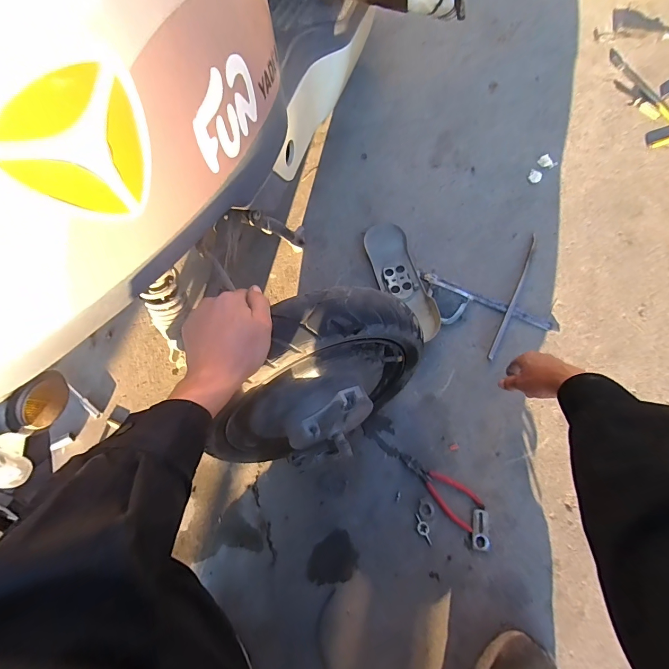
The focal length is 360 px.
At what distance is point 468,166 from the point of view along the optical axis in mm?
854

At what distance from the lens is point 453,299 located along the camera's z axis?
71.0 centimetres

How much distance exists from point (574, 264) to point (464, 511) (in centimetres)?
56.4

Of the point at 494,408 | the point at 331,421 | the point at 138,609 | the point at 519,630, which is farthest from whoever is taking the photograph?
the point at 494,408

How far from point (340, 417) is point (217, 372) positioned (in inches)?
7.67

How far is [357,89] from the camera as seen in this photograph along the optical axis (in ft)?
2.99

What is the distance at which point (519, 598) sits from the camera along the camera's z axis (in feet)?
1.77

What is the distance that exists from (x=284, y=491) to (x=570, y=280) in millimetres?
714

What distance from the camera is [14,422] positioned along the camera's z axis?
0.31 m

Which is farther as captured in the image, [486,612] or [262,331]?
[486,612]

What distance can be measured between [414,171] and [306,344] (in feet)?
2.13

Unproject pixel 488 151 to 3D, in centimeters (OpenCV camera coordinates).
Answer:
(36.6, -43.5, 85.8)

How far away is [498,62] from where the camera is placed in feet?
3.03

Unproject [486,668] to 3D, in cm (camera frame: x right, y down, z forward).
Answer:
(20.7, 45.5, 49.2)

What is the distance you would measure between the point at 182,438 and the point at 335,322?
18.2 cm

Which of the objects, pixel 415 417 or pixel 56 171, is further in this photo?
pixel 415 417

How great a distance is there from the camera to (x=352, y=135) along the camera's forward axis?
0.89 m

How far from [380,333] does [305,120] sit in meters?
0.41

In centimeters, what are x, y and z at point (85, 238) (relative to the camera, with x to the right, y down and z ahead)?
(-18.3, -7.1, 26.6)

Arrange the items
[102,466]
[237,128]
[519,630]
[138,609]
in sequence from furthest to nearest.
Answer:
[519,630], [237,128], [102,466], [138,609]

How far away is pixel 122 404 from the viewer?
0.72m

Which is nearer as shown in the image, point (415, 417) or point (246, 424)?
point (246, 424)

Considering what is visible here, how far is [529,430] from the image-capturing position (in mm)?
637
